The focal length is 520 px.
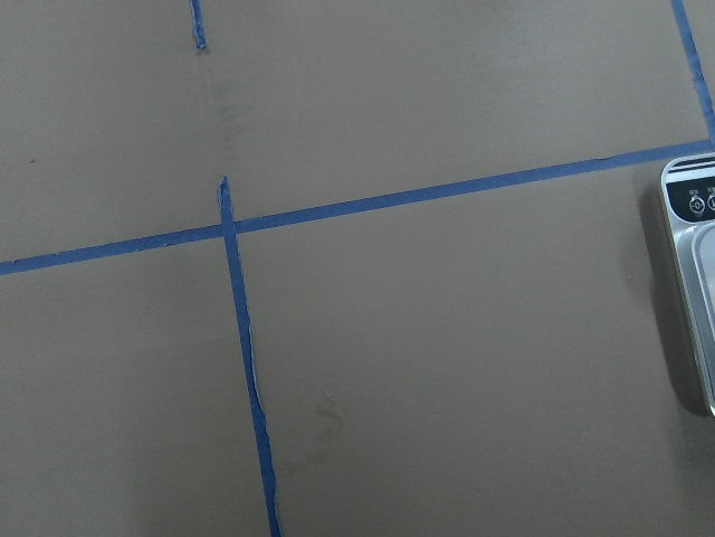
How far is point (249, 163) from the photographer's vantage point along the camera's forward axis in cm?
41.2

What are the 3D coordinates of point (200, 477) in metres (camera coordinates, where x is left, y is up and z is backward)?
(0.117, -0.153, -0.387)

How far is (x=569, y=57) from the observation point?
1.401 ft

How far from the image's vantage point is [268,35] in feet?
1.388

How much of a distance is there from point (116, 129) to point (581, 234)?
378 mm

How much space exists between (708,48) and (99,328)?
54.2 centimetres

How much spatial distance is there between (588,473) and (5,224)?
0.487 meters

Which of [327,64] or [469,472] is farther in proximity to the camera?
[327,64]

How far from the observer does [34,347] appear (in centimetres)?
39.4

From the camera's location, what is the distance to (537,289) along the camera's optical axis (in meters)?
0.407

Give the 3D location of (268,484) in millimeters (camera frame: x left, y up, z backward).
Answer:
(67, -159, -387)

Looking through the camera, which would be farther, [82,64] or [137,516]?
[82,64]

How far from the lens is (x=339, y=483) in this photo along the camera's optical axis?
388 millimetres

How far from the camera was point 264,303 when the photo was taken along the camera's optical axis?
401 millimetres

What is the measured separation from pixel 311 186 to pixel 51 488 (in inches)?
11.73

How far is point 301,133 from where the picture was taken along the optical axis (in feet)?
1.362

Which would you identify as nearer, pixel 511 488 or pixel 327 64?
pixel 511 488

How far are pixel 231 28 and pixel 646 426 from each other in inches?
17.86

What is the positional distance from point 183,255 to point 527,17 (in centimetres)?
34.0

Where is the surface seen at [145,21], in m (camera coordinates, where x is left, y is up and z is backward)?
(0.173, 0.203, -0.422)

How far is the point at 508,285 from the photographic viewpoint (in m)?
0.406
